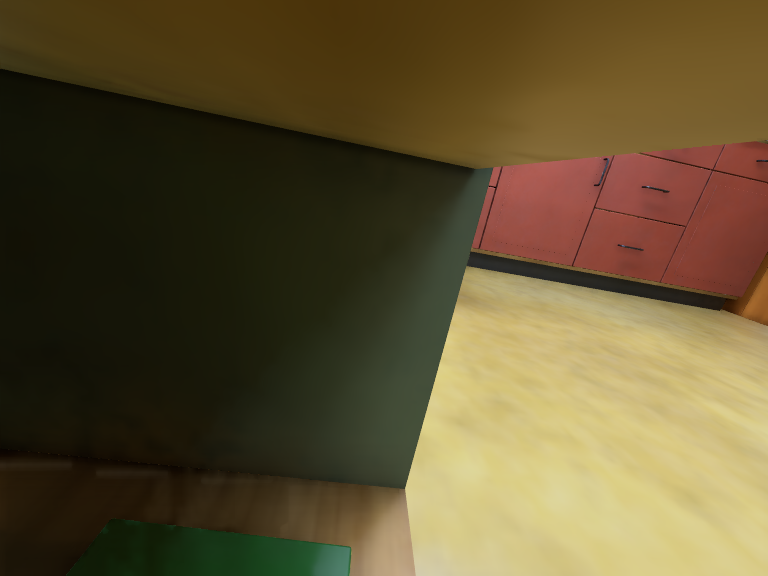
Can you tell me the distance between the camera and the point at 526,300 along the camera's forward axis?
131.7cm

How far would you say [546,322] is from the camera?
1095 millimetres

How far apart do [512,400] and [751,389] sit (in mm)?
803

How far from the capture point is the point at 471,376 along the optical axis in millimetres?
665

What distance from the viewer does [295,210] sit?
19.0cm

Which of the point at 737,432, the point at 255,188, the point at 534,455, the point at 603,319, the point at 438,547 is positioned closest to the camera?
the point at 255,188

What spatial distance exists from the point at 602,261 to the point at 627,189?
367 millimetres

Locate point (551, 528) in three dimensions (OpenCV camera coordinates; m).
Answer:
(0.193, 0.277, 0.375)

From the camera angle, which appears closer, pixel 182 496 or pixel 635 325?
pixel 182 496

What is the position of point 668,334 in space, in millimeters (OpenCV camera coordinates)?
(1084, 177, 1238)

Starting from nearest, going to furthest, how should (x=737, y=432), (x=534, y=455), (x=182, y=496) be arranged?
(x=182, y=496), (x=534, y=455), (x=737, y=432)

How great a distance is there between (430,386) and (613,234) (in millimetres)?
1875

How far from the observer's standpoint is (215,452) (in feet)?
0.793

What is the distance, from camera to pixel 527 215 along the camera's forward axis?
1.617 meters

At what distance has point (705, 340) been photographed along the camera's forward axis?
49.47 inches

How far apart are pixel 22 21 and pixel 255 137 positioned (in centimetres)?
11.1

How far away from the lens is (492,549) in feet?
1.113

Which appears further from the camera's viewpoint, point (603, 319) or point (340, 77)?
point (603, 319)

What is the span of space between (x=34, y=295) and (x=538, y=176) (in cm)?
175.0

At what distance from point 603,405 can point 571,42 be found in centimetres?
79.6

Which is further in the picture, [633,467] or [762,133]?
[633,467]

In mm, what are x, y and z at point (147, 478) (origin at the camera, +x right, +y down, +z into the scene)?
(-169, 136, 232)

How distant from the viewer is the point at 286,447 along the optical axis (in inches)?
9.58
